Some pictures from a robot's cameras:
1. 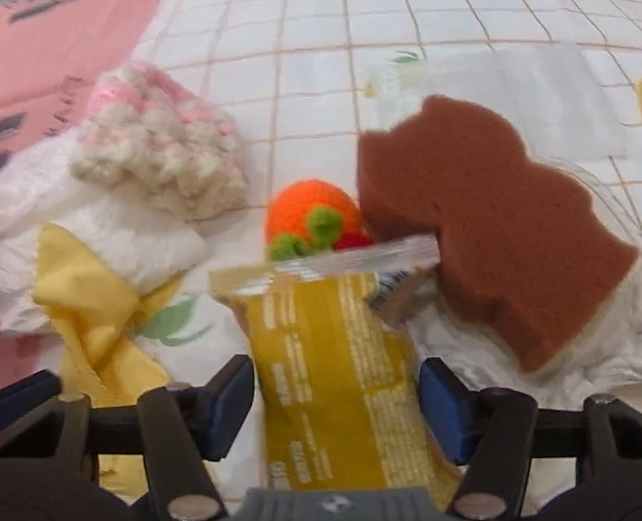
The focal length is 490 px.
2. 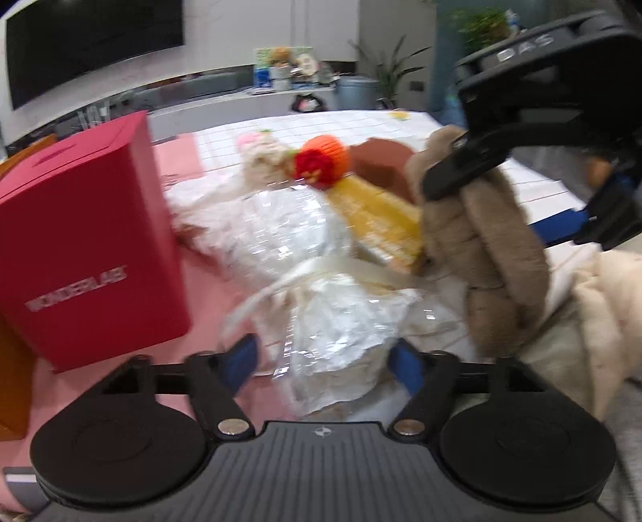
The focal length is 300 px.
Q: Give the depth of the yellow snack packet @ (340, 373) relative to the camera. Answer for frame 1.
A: 132mm
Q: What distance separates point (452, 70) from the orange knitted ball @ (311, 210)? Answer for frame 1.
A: 168mm
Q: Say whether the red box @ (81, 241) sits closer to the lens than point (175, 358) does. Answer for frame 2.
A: Yes
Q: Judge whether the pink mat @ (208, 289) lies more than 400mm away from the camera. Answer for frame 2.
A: No
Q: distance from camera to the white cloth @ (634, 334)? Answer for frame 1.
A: 174mm
